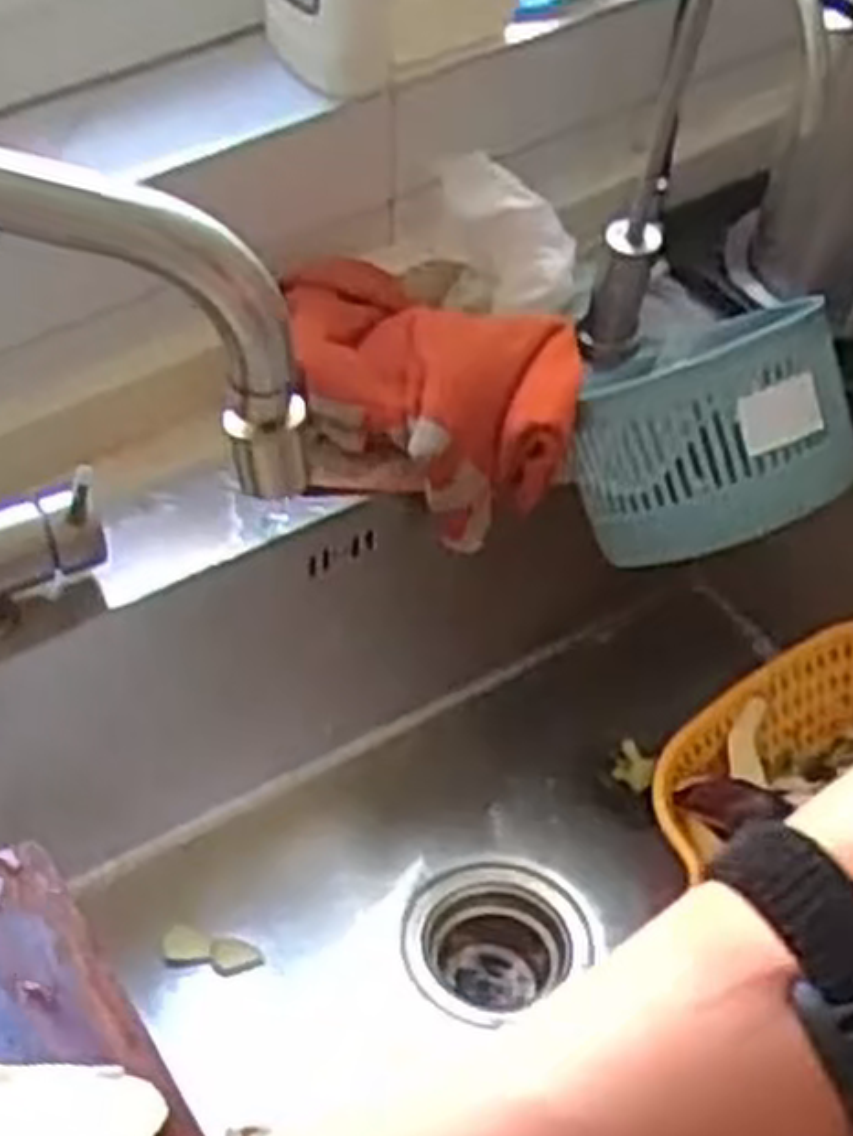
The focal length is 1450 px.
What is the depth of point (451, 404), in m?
0.745
